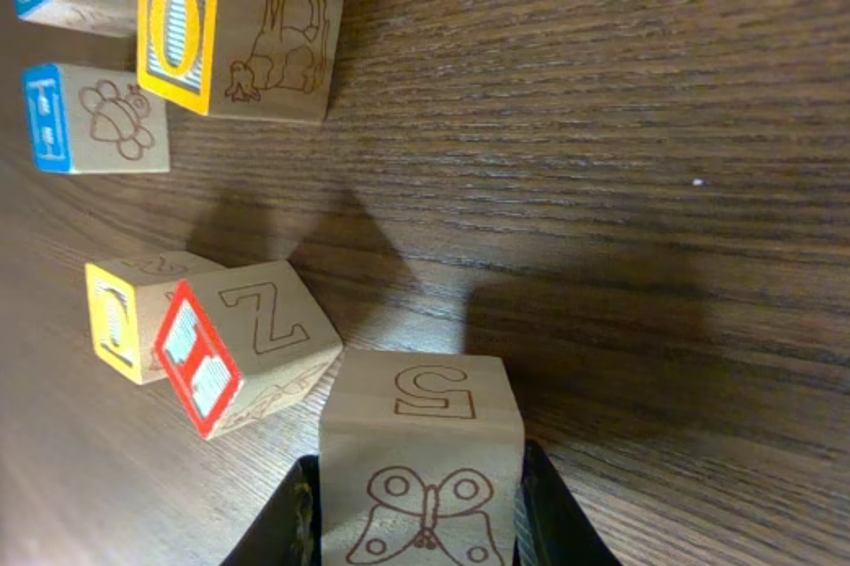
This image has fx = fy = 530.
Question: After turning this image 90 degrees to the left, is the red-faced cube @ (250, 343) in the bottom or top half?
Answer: Bottom

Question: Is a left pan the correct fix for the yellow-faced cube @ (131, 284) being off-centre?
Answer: Yes

